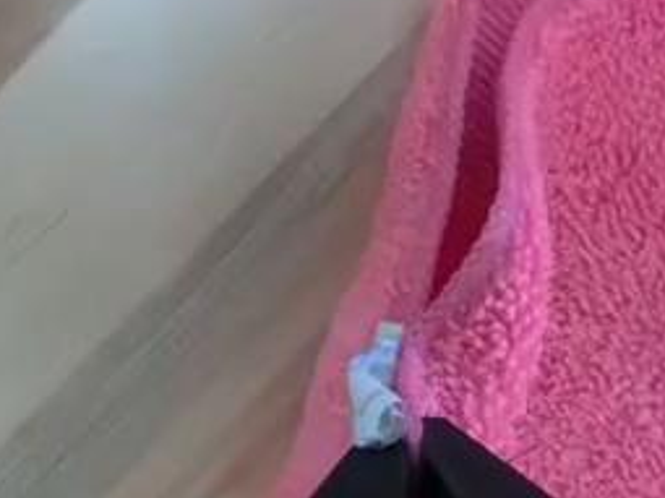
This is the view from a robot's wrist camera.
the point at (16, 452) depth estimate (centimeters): 16
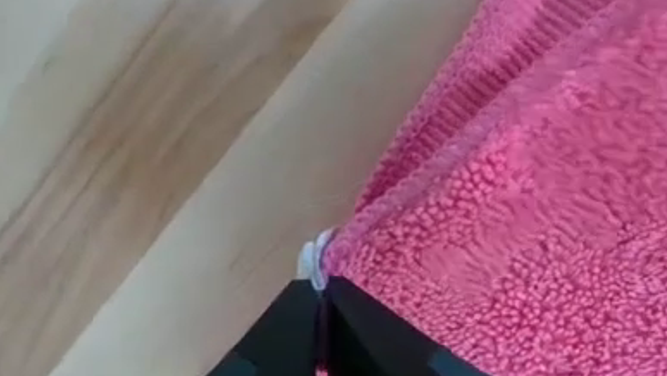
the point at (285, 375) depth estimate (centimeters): 7
